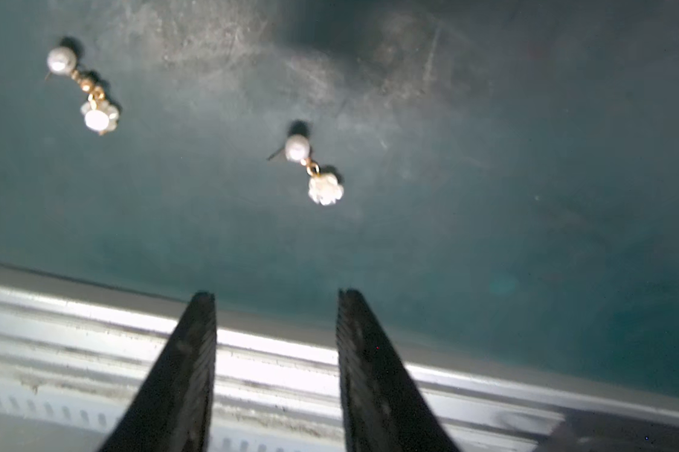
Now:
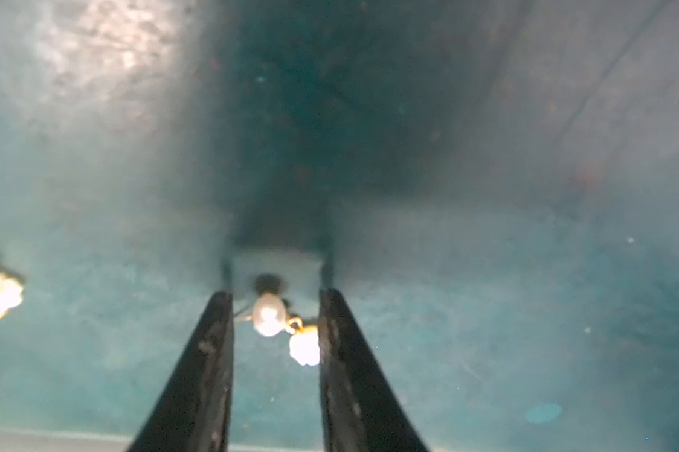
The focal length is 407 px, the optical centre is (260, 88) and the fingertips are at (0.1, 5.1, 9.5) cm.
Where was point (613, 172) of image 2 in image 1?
[552, 50]
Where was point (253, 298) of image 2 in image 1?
[286, 139]
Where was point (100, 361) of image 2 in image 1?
[161, 196]
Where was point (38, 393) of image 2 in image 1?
[108, 225]
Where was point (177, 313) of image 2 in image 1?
[227, 154]
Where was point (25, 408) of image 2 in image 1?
[94, 239]
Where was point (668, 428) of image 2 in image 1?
[605, 311]
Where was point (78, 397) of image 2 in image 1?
[137, 231]
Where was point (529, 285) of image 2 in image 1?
[491, 149]
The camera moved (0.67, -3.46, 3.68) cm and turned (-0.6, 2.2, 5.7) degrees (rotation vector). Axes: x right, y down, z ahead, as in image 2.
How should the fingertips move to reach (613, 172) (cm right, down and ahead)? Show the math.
Same point in image 1: (552, 50)
Lens distortion: small
Without the rotation = (552, 50) rotated by (0.6, -2.2, -5.7) degrees = (524, 19)
Disparity in y = 19 - 172 = -153 px
Pixels from centre = 19 - 88 = -69 px
Depth = (focal length * move down - pixels from centre * move ahead) / disparity = (407 * (-3.46) - (-69) * 3.68) / (-153) = (-1408.22 - (-253.92)) / (-153) = -1154.3 / (-153) = 7.5 cm
Right of the camera = (x - centre x) * depth / focal length = (613 - 260) * 7.5 / 407 = 6.5 cm
Down from the camera = (y - centre y) * depth / focal length = (172 - 88) * 7.5 / 407 = 1.5 cm
Offset = (right, down, depth) - fingertips = (6.5, 1.5, 7.5) - (0.1, 5.1, 9.5) = (6.4, -3.6, -2.0) cm
Would closing now pinch that exact spot? no
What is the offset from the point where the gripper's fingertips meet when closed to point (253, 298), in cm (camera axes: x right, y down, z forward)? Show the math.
Same point in image 1: (286, 139)
Lens distortion: small
Without the rotation = (286, 139) rotated by (0.6, -2.2, -5.7) degrees = (275, 133)
Disparity in y = 133 - 298 = -165 px
Pixels from centre = 133 - 88 = 45 px
Depth = (focal length * move down - pixels from centre * move ahead) / disparity = (407 * (-3.46) - 45 * 3.68) / (-165) = (-1408.22 - 165.6) / (-165) = -1573.82 / (-165) = 9.5 cm
Right of the camera: about -0.2 cm
Down from the camera: about 4.6 cm
Offset = (right, down, depth) - fingertips = (-0.2, 4.6, 9.5) - (0.1, 5.1, 9.5) = (-0.3, -0.5, 0.0) cm
Would closing now pinch that exact spot? yes
